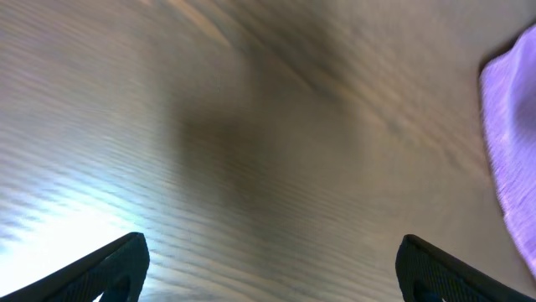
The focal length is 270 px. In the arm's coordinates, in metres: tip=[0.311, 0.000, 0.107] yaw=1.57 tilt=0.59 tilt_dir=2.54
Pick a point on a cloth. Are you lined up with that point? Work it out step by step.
Cloth: pixel (508, 72)
Going straight down, the gripper lands at: (213, 198)
Error right in the image ≈ 0.341 m
Error up in the image ≈ 0.132 m
Image right, in the arm's axes = (cos(yaw), sin(yaw)) = (cos(1.57), sin(1.57)) = (0.001, 1.000)
Image up, in the arm's axes = (-sin(yaw), cos(yaw)) = (-1.000, 0.001)
Move = error right · image right + error up · image up = 0.341 · (0.001, 1.000) + 0.132 · (-1.000, 0.001) = (-0.132, 0.341) m
New position = tip + move = (0.311, 0.000) + (-0.132, 0.341) = (0.179, 0.341) m
Length of the move = √((-0.132)² + 0.341²) = 0.366 m
Lined up (within 0.02 m)? 0.366 ≥ 0.02, so no
